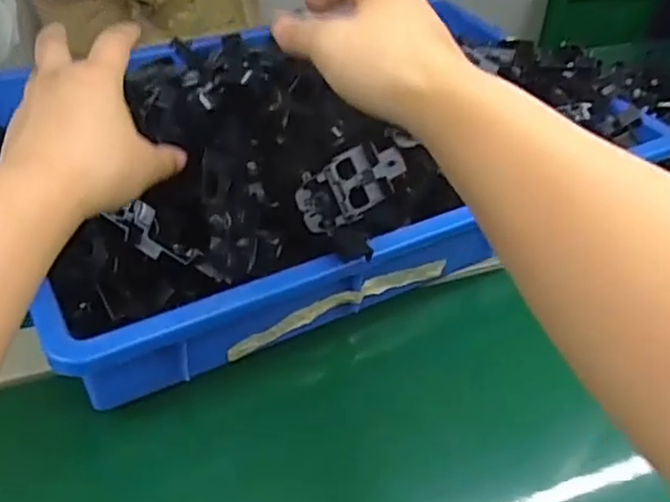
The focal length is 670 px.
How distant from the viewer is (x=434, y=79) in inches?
11.51

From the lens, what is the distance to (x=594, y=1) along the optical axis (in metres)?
1.634

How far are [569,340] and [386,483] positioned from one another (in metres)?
0.447

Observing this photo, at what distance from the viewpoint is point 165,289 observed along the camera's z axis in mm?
471

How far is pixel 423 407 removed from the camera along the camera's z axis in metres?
0.634

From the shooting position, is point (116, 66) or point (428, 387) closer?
point (116, 66)

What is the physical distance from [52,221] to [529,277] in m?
0.202

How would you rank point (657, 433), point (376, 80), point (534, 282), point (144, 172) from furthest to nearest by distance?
1. point (144, 172)
2. point (376, 80)
3. point (534, 282)
4. point (657, 433)

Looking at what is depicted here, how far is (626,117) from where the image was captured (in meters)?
0.609

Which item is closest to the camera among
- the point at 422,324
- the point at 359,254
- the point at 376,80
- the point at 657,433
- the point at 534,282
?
the point at 657,433

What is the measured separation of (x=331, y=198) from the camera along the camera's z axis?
1.498 ft

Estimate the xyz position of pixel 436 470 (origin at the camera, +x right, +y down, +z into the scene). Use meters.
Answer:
(0.099, 0.213, 0.654)

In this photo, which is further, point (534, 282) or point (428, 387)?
point (428, 387)

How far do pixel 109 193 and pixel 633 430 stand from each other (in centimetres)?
25.2

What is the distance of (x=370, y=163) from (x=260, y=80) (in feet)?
0.342

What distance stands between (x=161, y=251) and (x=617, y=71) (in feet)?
2.082

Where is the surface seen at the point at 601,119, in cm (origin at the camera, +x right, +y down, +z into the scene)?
(24.8, -12.3, 62.8)

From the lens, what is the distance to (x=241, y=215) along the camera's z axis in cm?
45.1

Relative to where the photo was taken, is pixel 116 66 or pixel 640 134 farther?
pixel 640 134

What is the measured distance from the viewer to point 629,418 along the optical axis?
0.766 feet

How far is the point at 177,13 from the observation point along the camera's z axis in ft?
4.089

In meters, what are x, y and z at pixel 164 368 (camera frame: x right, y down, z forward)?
(-0.109, 0.075, 0.430)

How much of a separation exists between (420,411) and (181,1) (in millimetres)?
952
